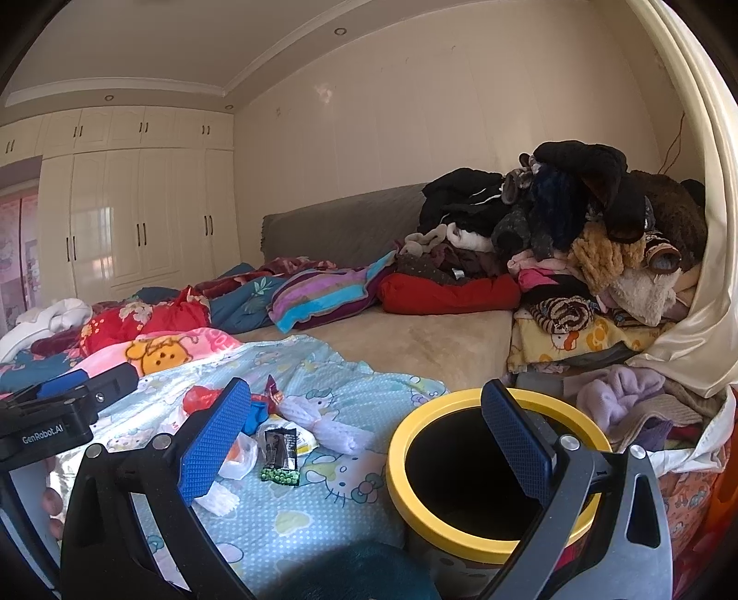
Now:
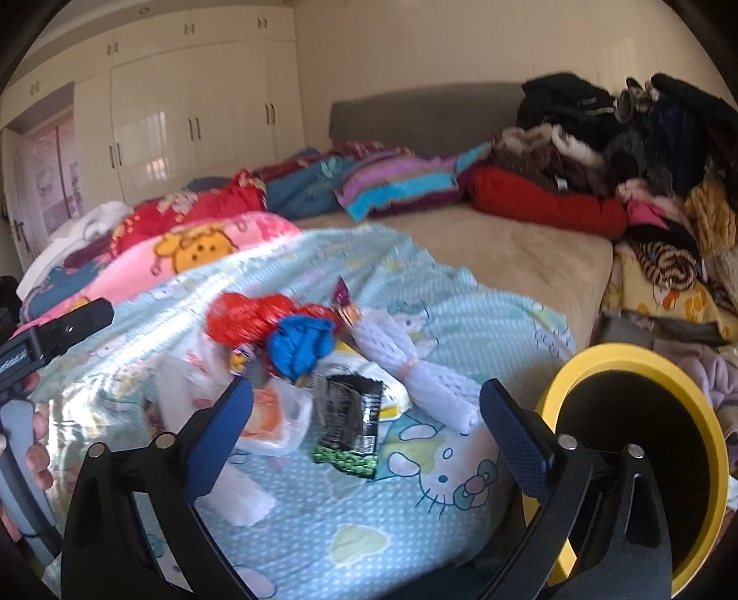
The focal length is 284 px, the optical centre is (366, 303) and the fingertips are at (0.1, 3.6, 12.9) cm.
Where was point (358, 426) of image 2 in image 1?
[284, 454]
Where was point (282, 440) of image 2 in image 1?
[241, 462]
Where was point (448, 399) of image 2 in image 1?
[340, 437]
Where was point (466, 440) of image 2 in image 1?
[356, 461]
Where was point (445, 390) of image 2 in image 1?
[338, 433]
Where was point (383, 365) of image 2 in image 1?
[298, 423]
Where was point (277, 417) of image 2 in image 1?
[237, 450]
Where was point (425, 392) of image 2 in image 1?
[324, 434]
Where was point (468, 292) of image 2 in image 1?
[361, 378]
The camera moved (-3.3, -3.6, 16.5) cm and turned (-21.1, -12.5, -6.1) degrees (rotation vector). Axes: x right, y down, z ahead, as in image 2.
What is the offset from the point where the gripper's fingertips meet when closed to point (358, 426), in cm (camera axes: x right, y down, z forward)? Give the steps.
In image 1: (284, 454)
Lens distortion: too large to triangulate
Depth by eye ~ 18.6 cm
Right of the camera ~ -0.6 cm
Down from the camera ~ 8.6 cm
Offset = (right, down, depth) - fingertips = (-0.6, 8.6, 18.6) - (0.1, 3.6, 12.9) = (-0.7, 5.0, 5.7) cm
Would the fingertips close on that exact spot? no
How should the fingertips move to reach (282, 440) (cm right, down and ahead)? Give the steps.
In image 1: (241, 462)
Lens distortion: too large to triangulate
Depth by eye ~ 16.7 cm
Right of the camera ~ -5.6 cm
Down from the camera ~ 9.1 cm
Offset = (right, down, depth) - fingertips = (-5.6, 9.1, 16.7) - (0.1, 3.6, 12.9) = (-5.7, 5.5, 3.8) cm
Would the fingertips close on that exact spot? no
